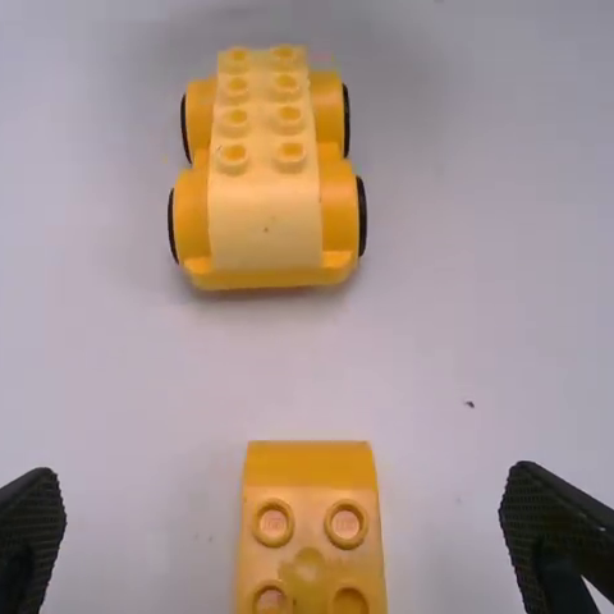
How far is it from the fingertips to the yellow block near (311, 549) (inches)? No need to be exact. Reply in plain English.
It measures 1 inch.
